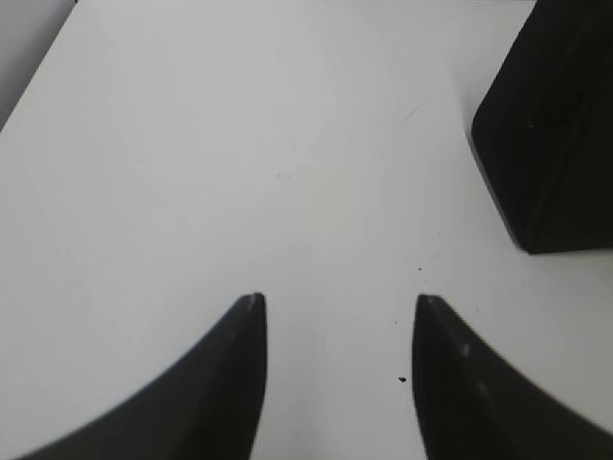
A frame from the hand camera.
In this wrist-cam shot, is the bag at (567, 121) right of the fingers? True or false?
true

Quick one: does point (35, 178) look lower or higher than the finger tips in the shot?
higher

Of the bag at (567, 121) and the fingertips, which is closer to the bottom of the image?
the fingertips

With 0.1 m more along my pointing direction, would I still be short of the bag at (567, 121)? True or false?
true

